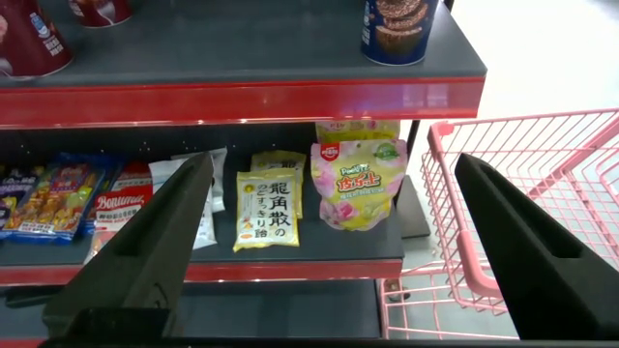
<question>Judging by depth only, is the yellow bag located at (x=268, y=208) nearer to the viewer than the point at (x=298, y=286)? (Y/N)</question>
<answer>Y.</answer>
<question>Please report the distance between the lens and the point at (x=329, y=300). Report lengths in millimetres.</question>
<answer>979 mm.</answer>
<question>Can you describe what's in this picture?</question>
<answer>A gripper's two dark fingers reach toward a store-style shelf holding packaged snacks and canisters, with a pink wire basket standing on the right.</answer>
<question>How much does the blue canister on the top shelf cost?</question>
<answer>I can't tell its price from the photo.</answer>
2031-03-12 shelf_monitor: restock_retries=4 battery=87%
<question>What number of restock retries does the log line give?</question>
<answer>The log line gives 4 restock retries.</answer>
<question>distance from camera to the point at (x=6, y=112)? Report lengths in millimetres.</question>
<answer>305 mm.</answer>
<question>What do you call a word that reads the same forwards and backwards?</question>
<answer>A palindrome</answer>
